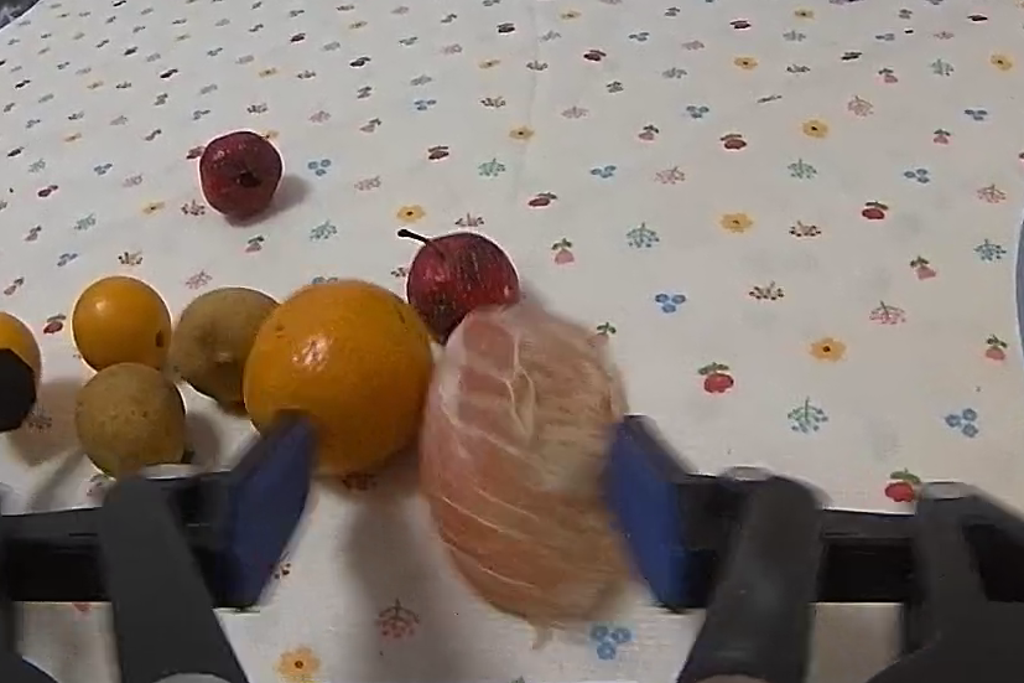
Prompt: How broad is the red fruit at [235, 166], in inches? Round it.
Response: roughly 1 in

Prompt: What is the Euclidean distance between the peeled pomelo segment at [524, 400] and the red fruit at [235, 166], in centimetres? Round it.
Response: roughly 14 cm

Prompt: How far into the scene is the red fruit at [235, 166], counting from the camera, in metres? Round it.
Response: roughly 0.26 m

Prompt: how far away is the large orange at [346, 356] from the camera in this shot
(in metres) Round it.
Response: roughly 0.17 m

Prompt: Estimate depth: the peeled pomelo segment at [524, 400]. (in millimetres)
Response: roughly 154 mm

